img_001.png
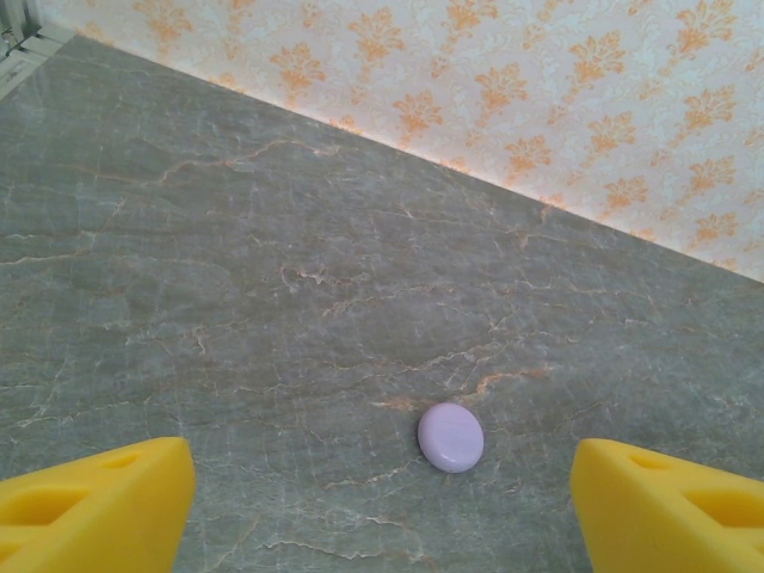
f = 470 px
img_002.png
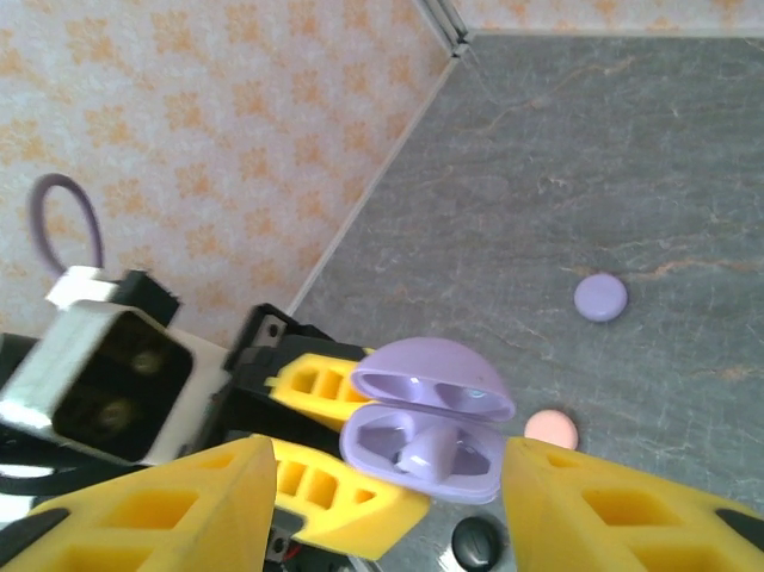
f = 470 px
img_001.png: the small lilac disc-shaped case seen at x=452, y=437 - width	5 centimeters
